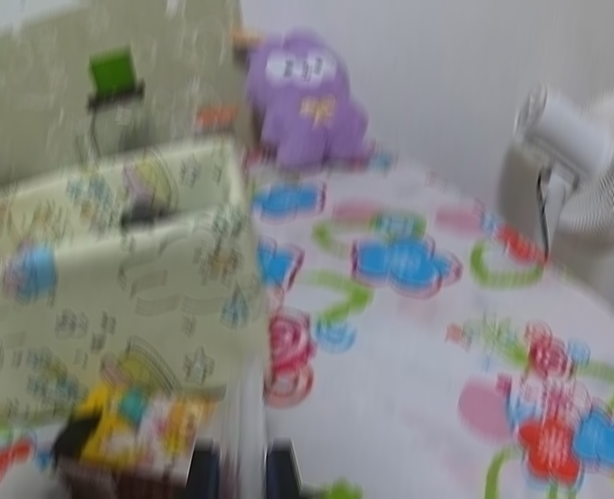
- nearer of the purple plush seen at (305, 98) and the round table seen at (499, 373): round table
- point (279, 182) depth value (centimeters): 51.5
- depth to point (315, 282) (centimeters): 30.9
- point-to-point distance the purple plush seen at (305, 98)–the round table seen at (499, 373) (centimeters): 41.6
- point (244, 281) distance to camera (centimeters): 18.7
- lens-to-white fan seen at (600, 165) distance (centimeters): 60.1
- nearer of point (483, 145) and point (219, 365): point (219, 365)
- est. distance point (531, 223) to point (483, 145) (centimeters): 22.1
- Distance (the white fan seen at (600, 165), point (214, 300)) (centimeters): 67.9
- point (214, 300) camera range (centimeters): 18.8
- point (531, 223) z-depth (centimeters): 86.9
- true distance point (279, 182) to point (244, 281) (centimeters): 34.1
